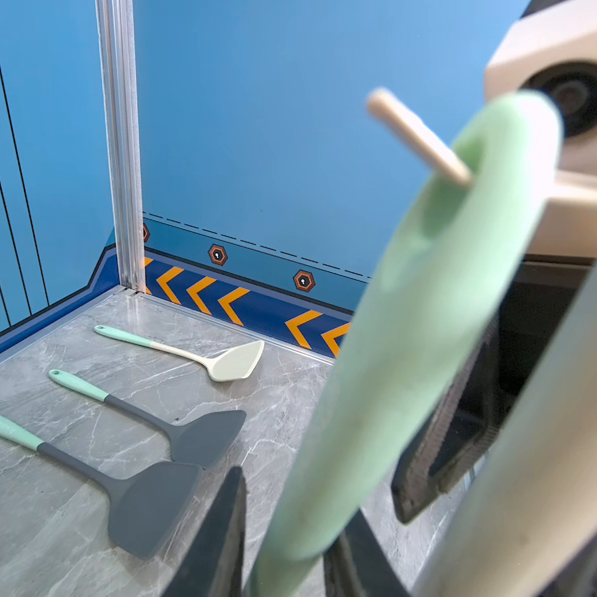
The forward distance from the fingertips along the gripper's axis to the spatula near 151,496 is 6.9 inches.
The spatula near 151,496 lies to the gripper's left.
